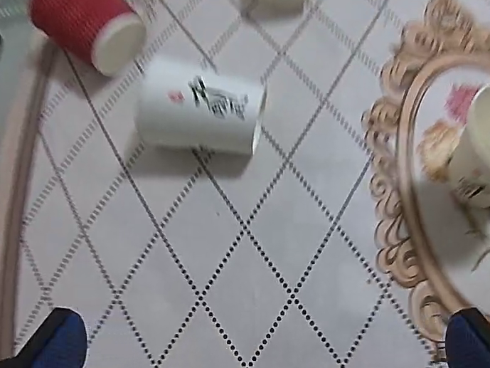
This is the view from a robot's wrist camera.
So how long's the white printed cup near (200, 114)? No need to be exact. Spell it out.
four inches

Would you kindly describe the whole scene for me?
Several cups are spread over a pale surface patterned with dotted diagonal lines, including a red ribbed one and a white printed one lying on its side. An ornate tan scroll border with flowers runs down the right side, and two dark gripper tips show at the bottom corners.

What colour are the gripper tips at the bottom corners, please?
Dark blue to black

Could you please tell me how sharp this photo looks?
Somewhat blurry and soft

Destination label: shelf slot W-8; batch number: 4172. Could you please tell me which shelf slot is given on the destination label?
The destination label gives shelf slot W-8.

